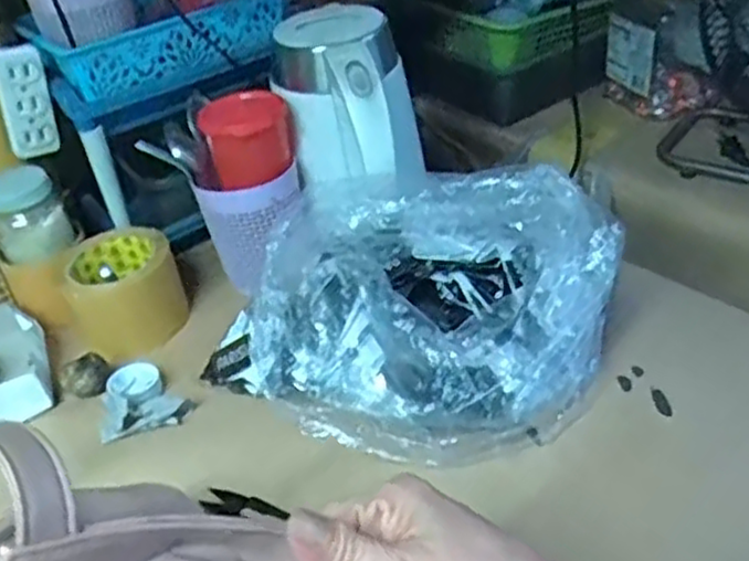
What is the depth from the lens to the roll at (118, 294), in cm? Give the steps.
Edge pixels: (101, 233), (146, 353)
True size parallel to the image plane: about 11.8 cm
Apparent size = sqrt((146 - 101)^2 + (353 - 233)^2) = 128 px
Focal length: about 770 px
Distance from the camera = focal length * true size / apparent size = 770 * 11.8 / 128 = 71.0 cm
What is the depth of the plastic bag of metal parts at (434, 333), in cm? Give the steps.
Edge pixels: (246, 314), (606, 314)
True size parallel to the image plane: about 26.6 cm
Apparent size = 606 - 246 = 360 px
Distance from the camera = focal length * true size / apparent size = 770 * 26.6 / 360 = 56.9 cm
